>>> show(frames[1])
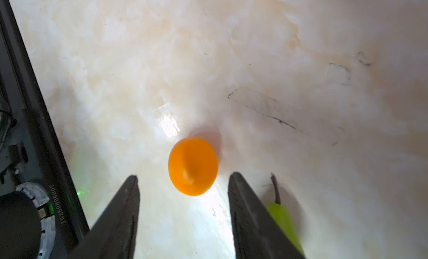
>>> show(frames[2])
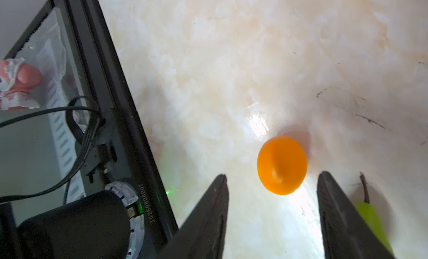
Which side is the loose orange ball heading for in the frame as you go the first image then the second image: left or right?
right

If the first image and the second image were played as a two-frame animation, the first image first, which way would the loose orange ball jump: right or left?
right

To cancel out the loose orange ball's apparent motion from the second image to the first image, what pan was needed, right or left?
left

